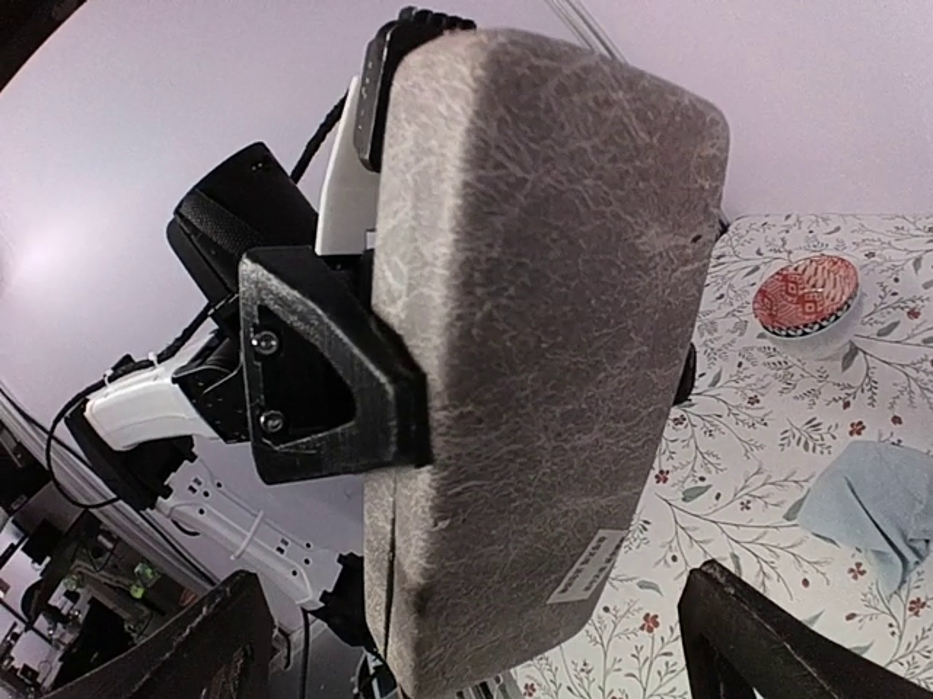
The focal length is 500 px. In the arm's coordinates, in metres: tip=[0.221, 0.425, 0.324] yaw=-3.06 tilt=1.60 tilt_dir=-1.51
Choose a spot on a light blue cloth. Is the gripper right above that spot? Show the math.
Light blue cloth: pixel (869, 501)
Going straight down, the gripper lands at: (475, 600)
Error right in the picture ≈ 0.149 m
Error up in the picture ≈ 0.149 m
Picture right, in the arm's axes = (cos(yaw), sin(yaw)) = (cos(-3.06), sin(-3.06)) = (-0.997, -0.082)
Picture up, in the arm's axes = (-sin(yaw), cos(yaw)) = (0.082, -0.997)
Move = error right × picture right + error up × picture up = 0.149 × (-0.997, -0.082) + 0.149 × (0.082, -0.997) = (-0.136, -0.161) m
Goal = tip + move = (0.221, 0.425) + (-0.136, -0.161) = (0.085, 0.264) m
Length of the move = √((-0.136)² + (-0.161)²) = 0.211 m
Lined up (within 0.02 m)? 0.211 ≥ 0.02, so no
